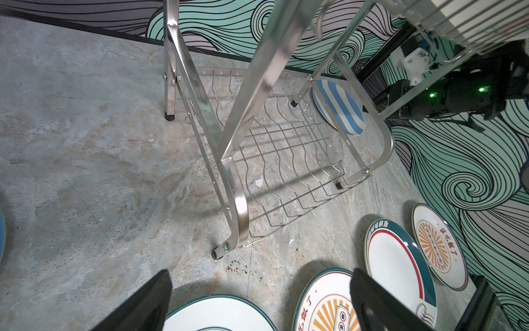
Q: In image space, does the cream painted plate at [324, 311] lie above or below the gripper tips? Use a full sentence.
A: In the camera image, the cream painted plate at [324, 311] is below the gripper tips.
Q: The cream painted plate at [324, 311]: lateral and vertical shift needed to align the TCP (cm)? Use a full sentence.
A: Aligning the claw with the cream painted plate at [324, 311] in the gripper's own frame takes 10.3 centimetres right and 23.2 centimetres down.
